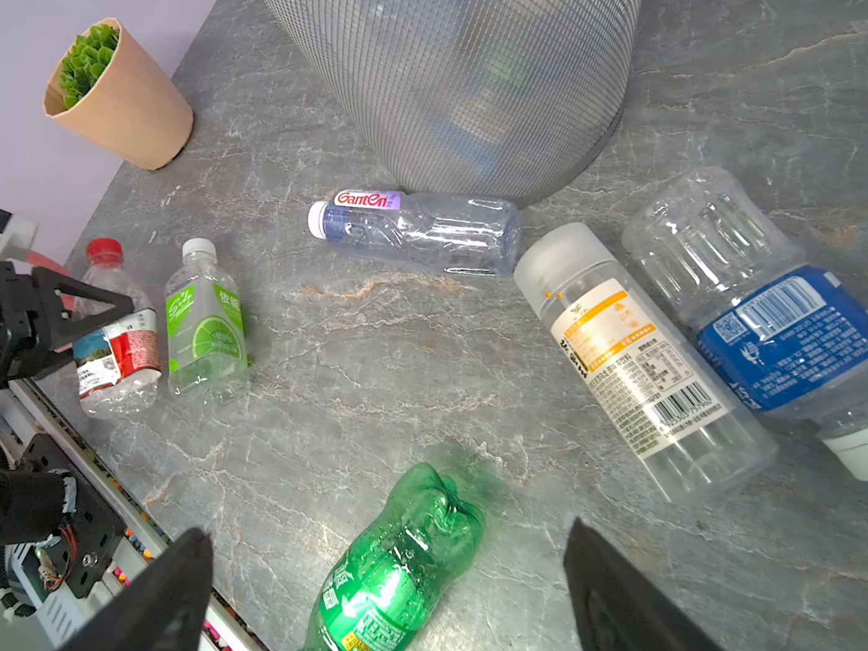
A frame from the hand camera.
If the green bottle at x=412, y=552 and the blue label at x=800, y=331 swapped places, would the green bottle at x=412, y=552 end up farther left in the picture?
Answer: No.
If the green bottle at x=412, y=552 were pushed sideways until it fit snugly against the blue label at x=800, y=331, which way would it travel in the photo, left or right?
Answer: Right.
